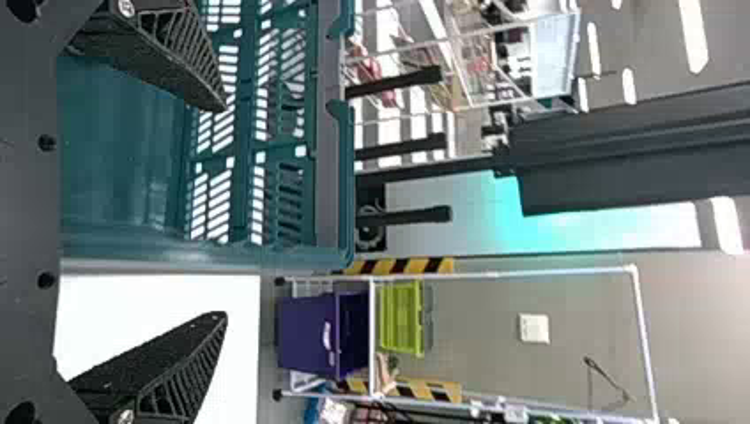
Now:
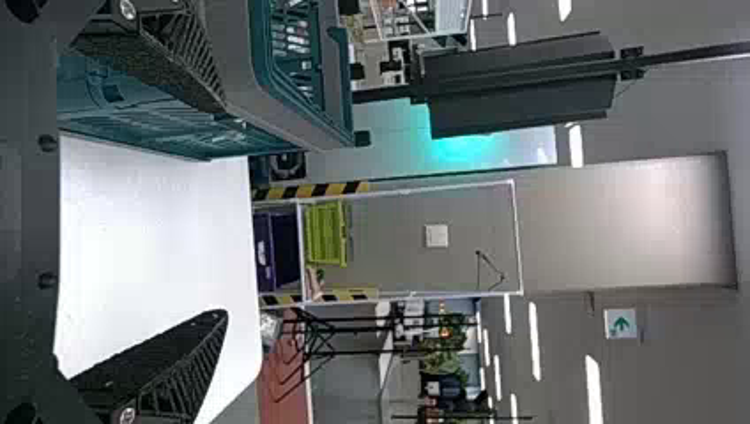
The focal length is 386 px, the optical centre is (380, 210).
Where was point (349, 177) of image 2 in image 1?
[433, 253]
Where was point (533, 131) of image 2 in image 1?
[662, 206]
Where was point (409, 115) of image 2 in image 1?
[501, 186]
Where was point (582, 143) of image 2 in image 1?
[738, 222]
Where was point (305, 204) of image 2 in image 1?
[380, 282]
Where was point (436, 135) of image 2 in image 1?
[527, 212]
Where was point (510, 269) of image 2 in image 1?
[635, 388]
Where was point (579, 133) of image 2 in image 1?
[732, 209]
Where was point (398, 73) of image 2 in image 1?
[501, 137]
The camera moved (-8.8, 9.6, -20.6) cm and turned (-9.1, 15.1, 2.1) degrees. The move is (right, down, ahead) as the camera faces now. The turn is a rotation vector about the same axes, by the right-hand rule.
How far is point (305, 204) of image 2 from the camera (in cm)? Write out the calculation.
In image 1: (380, 282)
Lens distortion: small
Corrected for the turn = (380, 282) rotated by (9.1, -15.1, -2.1) degrees = (278, 223)
Disparity in x = 278 − 305 = -27 px
Pixels from centre = 278 − 380 = -102 px
Depth = (focal length × move right − pixels from centre × move ahead) / disparity = (386 × (-8.8) − (-102) × (-20.6)) / (-27) = (-3396.8 − 2101.2) / (-27) = -5498 / (-27) = 203.6 cm
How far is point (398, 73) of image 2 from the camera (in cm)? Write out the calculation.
In image 1: (501, 137)
Lens distortion: small
Corrected for the turn = (501, 137) rotated by (9.1, -15.1, -2.1) degrees = (394, 73)
Disparity in x = 394 − 398 = -4 px, too small to triangulate
Depth ≈ 856.1 cm
